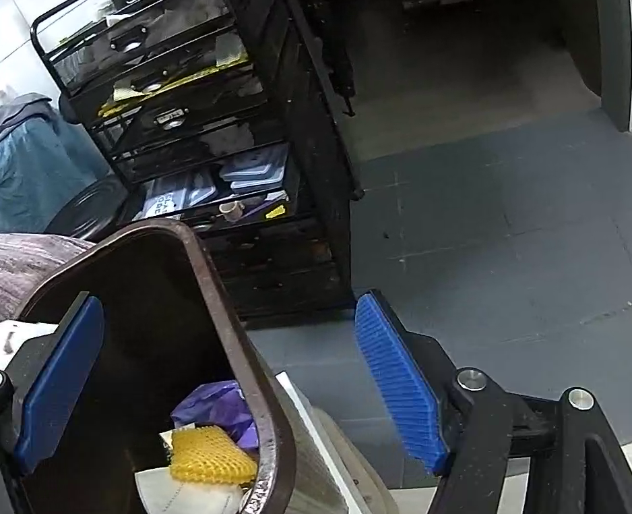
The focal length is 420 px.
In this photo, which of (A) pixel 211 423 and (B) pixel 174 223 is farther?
(A) pixel 211 423

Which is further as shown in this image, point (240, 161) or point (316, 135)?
point (316, 135)

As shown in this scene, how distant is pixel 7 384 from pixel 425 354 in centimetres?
9.2

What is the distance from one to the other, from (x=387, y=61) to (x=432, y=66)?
0.279m

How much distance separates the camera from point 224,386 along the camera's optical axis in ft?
1.488

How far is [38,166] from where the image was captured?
924 mm

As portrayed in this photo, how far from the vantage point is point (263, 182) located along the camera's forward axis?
0.678 meters

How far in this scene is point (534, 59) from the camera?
1.579 metres

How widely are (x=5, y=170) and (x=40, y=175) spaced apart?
119 millimetres

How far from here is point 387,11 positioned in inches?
97.65

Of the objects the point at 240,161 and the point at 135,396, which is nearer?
the point at 135,396

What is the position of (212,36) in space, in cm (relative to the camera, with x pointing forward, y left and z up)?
(51.4, 13.8, 30.9)

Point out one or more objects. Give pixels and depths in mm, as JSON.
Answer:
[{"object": "white paper", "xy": [186, 502], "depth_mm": 360}]

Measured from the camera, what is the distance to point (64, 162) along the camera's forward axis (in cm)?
102.0

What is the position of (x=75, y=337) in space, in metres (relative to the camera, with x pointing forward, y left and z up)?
(0.089, 0.058, -0.022)

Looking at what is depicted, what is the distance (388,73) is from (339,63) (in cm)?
25.8

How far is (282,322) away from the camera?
106.4cm

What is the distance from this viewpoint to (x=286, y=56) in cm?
69.7
